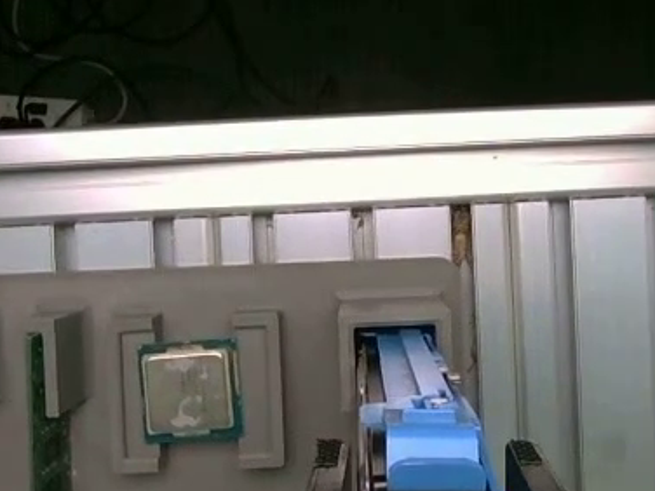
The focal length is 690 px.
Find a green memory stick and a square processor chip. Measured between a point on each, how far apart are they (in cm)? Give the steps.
Green memory stick: at (49, 457), depth ≈ 25.2 cm
Square processor chip: at (192, 389), depth ≈ 25.7 cm
Gap in the image plane ≈ 5.7 cm
Depth gap = 25.7 - 25.2 = 0.5 cm
Total distance = sqrt(gap in the image plane^2 + depth gap^2) = sqrt(5.7^2 + 0.5^2) = 5.7 cm
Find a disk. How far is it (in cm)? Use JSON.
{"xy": [415, 376], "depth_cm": 16.9}
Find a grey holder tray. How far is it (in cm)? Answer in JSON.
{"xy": [7, 300], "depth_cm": 26.7}
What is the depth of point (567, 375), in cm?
28.1
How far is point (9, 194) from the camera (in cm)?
27.6
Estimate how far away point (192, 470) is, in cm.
27.0
